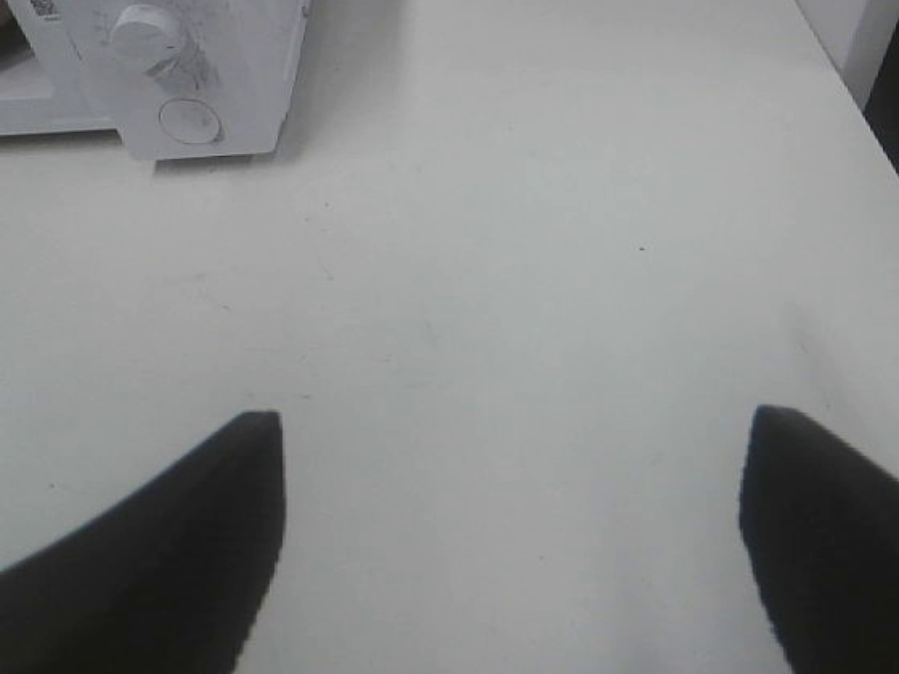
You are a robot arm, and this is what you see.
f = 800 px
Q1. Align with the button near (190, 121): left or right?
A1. Left

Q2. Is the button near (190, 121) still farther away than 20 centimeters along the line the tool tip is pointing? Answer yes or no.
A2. Yes

